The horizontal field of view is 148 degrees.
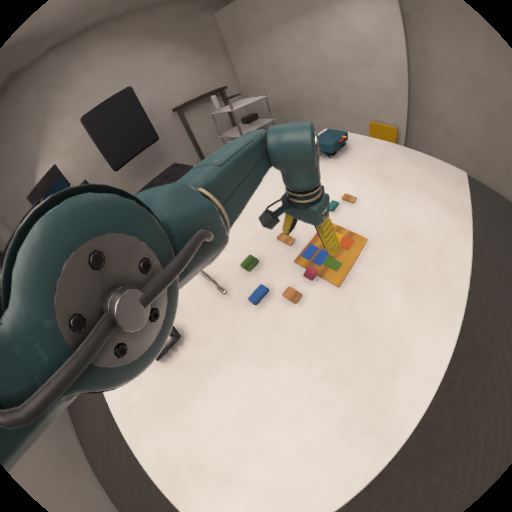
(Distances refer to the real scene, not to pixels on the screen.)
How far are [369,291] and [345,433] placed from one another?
1.214ft

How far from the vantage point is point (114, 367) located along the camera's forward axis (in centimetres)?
5.5

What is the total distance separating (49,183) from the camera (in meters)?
1.16

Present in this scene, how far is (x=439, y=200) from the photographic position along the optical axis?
0.55 meters

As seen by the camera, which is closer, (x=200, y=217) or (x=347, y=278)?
(x=200, y=217)

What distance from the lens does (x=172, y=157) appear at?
8.030ft

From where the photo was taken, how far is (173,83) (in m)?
1.82

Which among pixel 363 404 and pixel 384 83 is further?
pixel 384 83

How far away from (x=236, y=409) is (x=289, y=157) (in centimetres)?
54.0

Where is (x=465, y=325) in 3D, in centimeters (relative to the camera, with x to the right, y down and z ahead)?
(142.0, 47.1, 74.0)

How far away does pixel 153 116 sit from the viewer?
1.93 m

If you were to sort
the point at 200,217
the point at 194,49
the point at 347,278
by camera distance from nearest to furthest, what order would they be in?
the point at 200,217 < the point at 347,278 < the point at 194,49

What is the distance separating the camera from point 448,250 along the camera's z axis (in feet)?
1.44

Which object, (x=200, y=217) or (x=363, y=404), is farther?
(x=363, y=404)

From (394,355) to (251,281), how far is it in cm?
45.3

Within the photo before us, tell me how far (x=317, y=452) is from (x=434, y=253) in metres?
0.65

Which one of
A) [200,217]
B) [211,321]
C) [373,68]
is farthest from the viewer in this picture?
[373,68]

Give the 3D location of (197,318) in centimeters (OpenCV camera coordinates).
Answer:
(-17.9, 19.1, 56.8)

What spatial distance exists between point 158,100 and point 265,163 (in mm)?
2820

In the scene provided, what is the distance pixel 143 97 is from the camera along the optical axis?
1675 millimetres

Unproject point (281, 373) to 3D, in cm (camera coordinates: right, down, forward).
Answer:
(6.1, 28.3, 41.8)

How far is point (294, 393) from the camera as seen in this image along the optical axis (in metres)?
0.38

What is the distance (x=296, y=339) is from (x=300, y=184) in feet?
1.19
